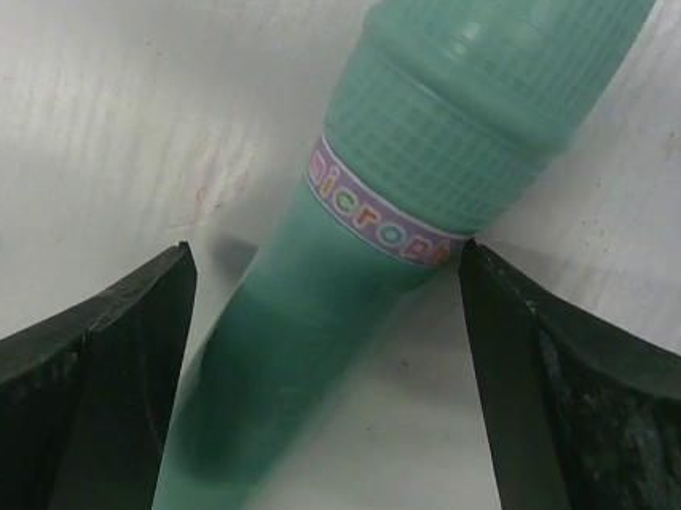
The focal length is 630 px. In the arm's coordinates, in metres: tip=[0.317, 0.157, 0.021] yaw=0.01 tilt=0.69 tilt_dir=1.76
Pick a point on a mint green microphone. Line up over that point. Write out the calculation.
Mint green microphone: at (495, 40)
Where the gripper would land: (326, 261)
Offset right in the image ~ 0.036 m
Offset up in the image ~ 0.051 m
Image right, in the arm's axes = (cos(yaw), sin(yaw)) = (cos(0.01), sin(0.01)) = (1.000, 0.010)
Image up, in the arm's axes = (-sin(yaw), cos(yaw)) = (-0.010, 1.000)
Move = offset right * image right + offset up * image up = 0.036 * (1.000, 0.010) + 0.051 * (-0.010, 1.000) = (0.035, 0.051) m
New position = tip + move = (0.317, 0.157) + (0.035, 0.051) = (0.352, 0.208) m
Length of the move = sqrt(0.035**2 + 0.051**2) = 0.062 m
Already lined up (within 0.02 m)? 0.062 >= 0.02, so no
